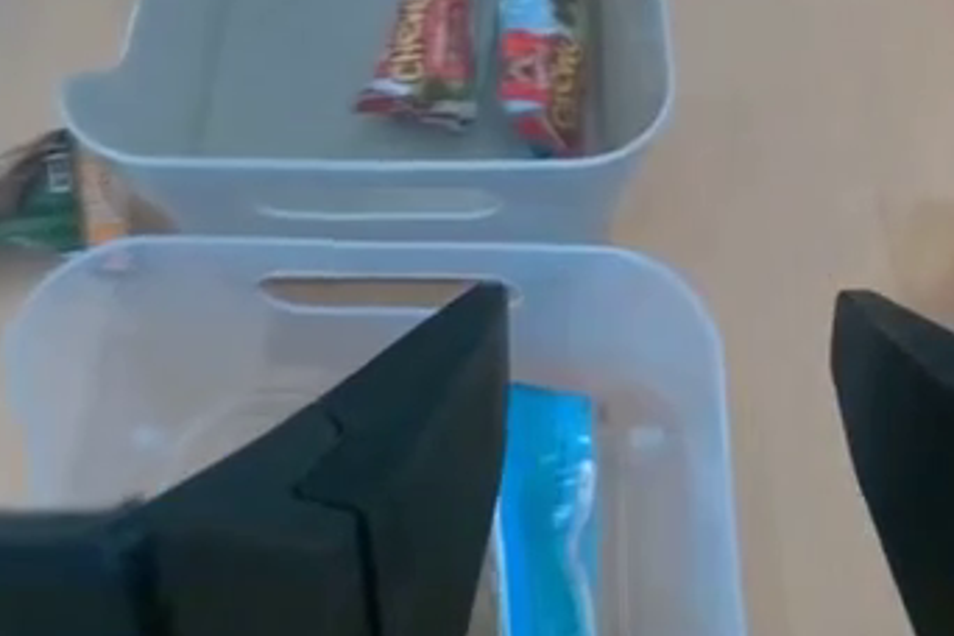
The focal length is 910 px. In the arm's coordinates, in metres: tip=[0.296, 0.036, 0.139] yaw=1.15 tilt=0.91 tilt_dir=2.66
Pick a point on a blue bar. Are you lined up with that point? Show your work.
Blue bar: pixel (545, 531)
Where the gripper would land if lowered vertically: (595, 550)
Error right in the image ≈ -0.012 m
Error up in the image ≈ 0.003 m
Image right, in the arm's axes = (cos(yaw), sin(yaw)) = (cos(1.15), sin(1.15)) = (0.408, 0.913)
Image up, in the arm's axes = (-sin(yaw), cos(yaw)) = (-0.913, 0.408)
Move = error right · image right + error up · image up = -0.012 · (0.408, 0.913) + 0.003 · (-0.913, 0.408) = (-0.008, -0.010) m
New position = tip + move = (0.296, 0.036) + (-0.008, -0.010) = (0.288, 0.026) m
Distance to move = √((-0.008)² + (-0.010)²) = 0.013 m
Lined up (within 0.02 m)? 0.013 < 0.02, so yes
